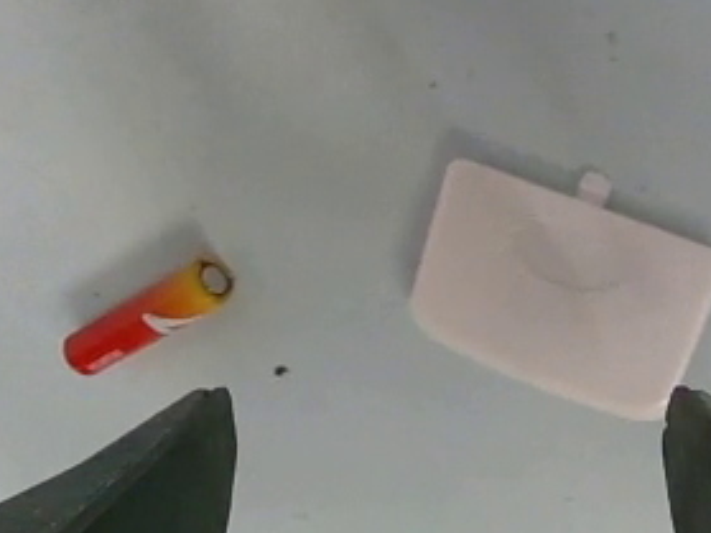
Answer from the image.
How far into the scene is the red battery @ (149, 317), counting from the camera, in m? Number only. 0.20
How far into the scene is the spot at (643, 529), counting from the camera, in m? Number only. 0.18
How far into the scene is the spot at (452, 126), counting from the camera, in m? Number only. 0.17
How far into the scene is the spot at (646, 521), counting from the camera, in m? Number only. 0.18
How far into the scene is the spot at (638, 62), counting from the camera, in m? Number only. 0.15
